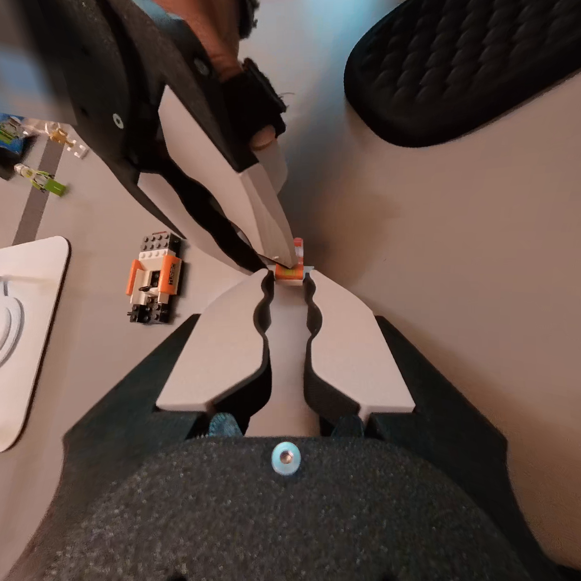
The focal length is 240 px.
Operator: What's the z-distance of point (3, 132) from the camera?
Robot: ~36.2 cm
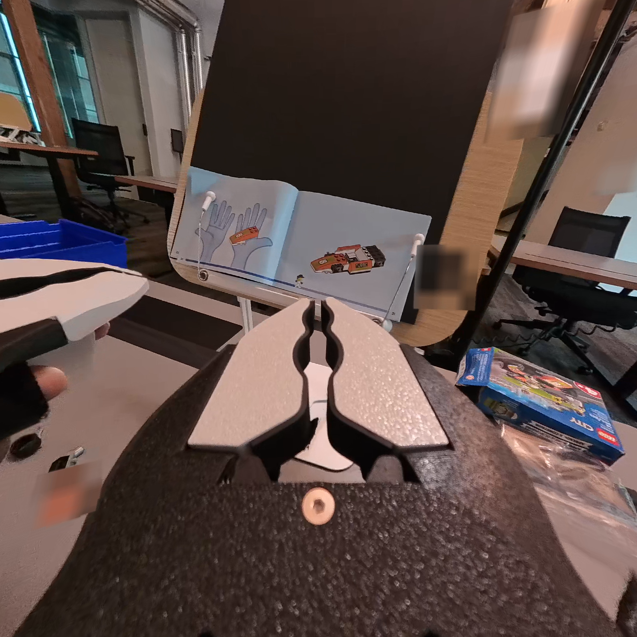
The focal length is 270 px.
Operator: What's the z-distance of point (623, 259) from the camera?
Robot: ~333.5 cm
